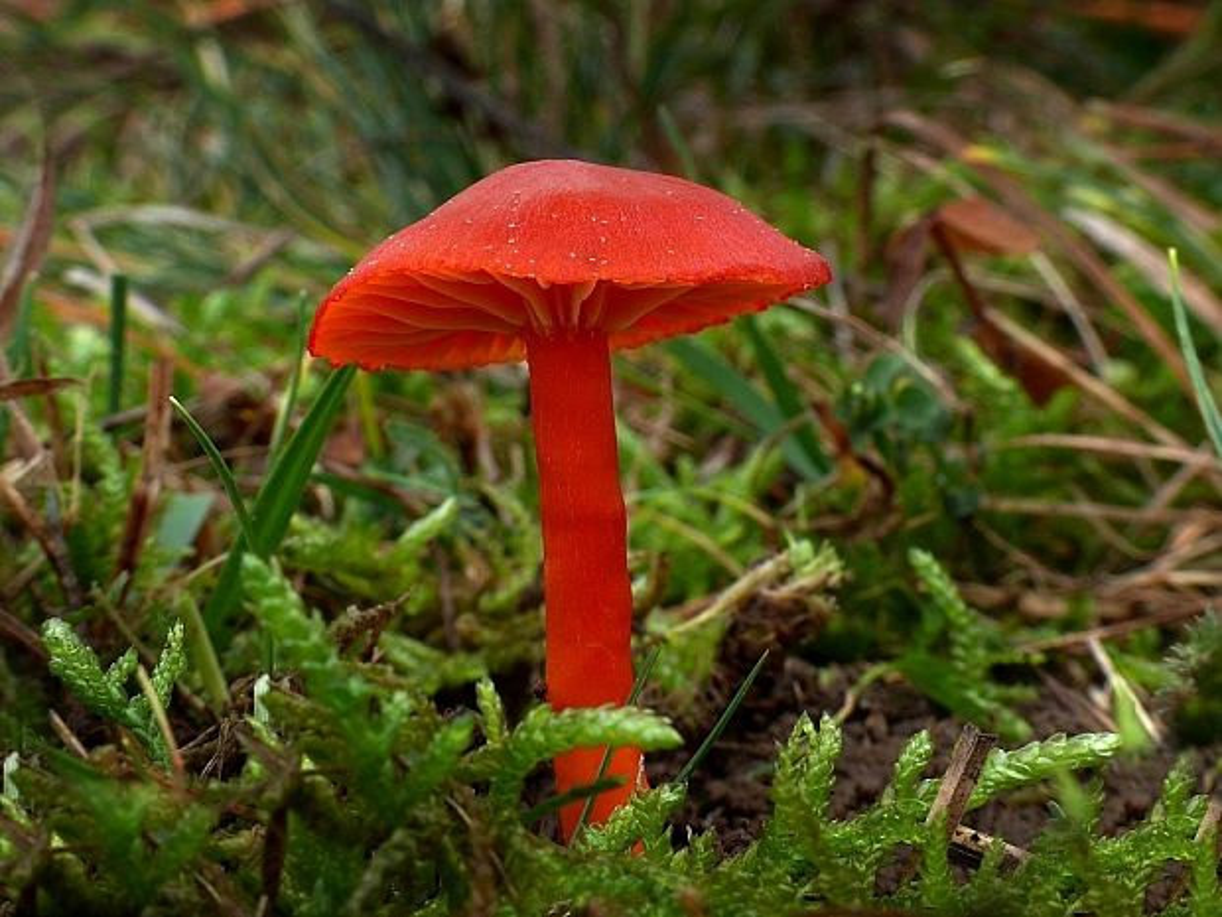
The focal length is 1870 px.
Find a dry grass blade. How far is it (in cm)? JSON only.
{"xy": [1112, 448], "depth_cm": 21.5}
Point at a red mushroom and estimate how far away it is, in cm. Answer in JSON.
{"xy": [564, 326], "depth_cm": 16.0}
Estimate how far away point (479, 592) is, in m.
0.193
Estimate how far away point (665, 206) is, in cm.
14.6
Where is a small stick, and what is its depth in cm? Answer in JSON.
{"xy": [956, 785], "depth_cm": 15.1}
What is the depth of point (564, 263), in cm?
13.9
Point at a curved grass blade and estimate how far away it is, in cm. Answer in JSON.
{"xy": [276, 499], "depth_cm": 16.7}
